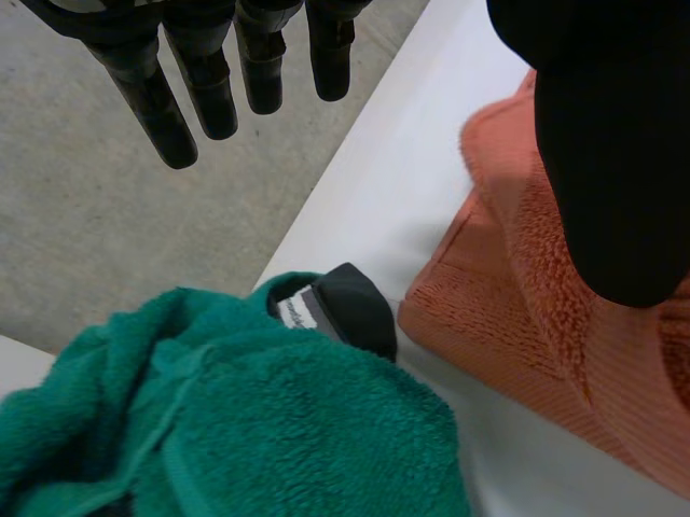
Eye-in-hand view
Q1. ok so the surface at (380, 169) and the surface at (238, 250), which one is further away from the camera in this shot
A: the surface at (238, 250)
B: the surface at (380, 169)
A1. A

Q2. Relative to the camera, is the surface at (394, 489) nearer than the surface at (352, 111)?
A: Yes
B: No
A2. A

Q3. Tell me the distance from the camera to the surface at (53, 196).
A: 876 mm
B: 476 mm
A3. B

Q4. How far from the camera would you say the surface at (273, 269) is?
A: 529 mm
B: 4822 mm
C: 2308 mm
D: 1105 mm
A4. A

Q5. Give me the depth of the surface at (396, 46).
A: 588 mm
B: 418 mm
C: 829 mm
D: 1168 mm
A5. A

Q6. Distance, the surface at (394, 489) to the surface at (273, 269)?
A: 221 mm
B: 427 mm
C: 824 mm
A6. B

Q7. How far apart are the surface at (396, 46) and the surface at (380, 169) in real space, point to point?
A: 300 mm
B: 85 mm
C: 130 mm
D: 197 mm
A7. A

